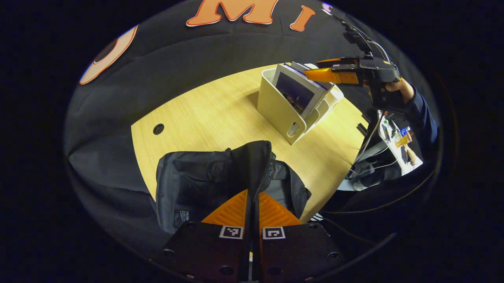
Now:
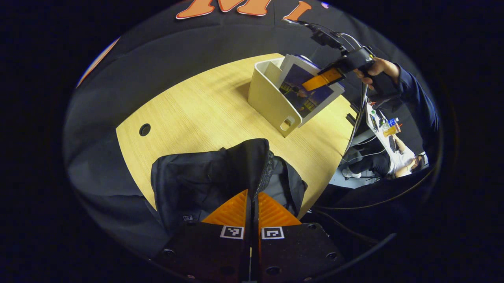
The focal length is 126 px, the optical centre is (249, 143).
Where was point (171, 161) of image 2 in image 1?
[177, 158]
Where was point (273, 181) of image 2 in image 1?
[275, 186]
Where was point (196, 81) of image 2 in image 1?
[210, 88]
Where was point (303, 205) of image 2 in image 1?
[306, 213]
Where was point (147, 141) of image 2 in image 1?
[159, 139]
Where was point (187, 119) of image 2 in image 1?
[198, 122]
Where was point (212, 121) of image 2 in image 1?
[221, 125]
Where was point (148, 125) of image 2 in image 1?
[162, 125]
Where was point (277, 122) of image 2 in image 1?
[283, 129]
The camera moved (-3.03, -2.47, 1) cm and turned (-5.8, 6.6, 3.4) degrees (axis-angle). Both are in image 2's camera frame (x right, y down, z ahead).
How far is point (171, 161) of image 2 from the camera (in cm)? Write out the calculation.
In image 1: (177, 158)
Lens distortion: too large to triangulate
Depth ≈ 30.5 cm
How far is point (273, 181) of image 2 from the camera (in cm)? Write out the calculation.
In image 1: (275, 186)
Lens distortion: too large to triangulate
Depth ≈ 37.2 cm
